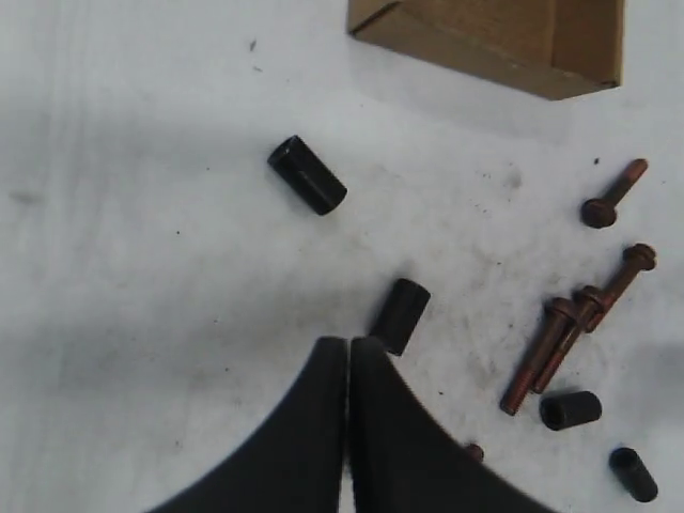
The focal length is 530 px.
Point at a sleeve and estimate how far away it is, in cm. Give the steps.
Location: (400, 314)
Edges: (381, 307), (416, 324)
Span in the image = sqrt((416 - 381)^2 + (324 - 307)^2) = 39 px
True span ≈ 1.9 cm
Depth = focal length * true span / span in the image = 530 * 1.9 / 39 = 25.8 cm
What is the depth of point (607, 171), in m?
0.354
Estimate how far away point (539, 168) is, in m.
0.322
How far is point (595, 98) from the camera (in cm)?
35.2
